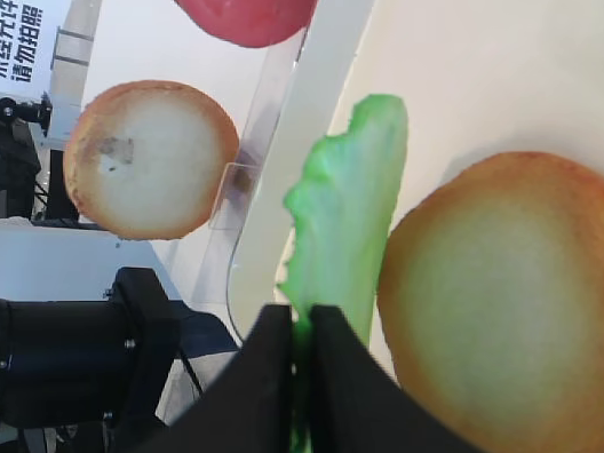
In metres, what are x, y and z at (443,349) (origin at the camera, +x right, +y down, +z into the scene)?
(0.049, 0.043, 0.194)

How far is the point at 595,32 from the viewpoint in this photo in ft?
0.59

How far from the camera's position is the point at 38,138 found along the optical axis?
115.9 centimetres

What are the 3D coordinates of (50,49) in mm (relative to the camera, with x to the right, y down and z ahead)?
(-1141, -803, 2559)

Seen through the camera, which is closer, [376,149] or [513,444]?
[376,149]

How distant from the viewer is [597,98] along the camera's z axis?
0.578 ft

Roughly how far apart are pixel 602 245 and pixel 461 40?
10.4 centimetres

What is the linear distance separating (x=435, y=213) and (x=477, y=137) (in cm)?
3.4

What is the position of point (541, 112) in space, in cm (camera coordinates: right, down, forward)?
(8.2, -3.9, 19.2)

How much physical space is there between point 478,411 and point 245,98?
0.25 metres

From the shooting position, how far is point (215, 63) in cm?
40.0

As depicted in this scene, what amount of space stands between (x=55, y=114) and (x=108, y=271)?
0.37 meters

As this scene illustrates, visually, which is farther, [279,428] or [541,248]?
[541,248]

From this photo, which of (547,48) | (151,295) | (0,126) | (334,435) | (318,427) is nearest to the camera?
(334,435)

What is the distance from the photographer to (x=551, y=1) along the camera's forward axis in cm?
19.2

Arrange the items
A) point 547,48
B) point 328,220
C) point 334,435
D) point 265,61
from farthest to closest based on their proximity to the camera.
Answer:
1. point 265,61
2. point 547,48
3. point 328,220
4. point 334,435

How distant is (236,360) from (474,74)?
0.17m

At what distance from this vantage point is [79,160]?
11.40 inches

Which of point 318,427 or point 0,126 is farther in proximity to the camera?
point 0,126

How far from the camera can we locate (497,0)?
0.688 ft

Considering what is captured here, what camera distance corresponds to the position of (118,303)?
0.47m

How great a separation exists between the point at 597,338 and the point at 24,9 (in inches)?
110.86

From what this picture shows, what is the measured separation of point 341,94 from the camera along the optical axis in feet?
0.91
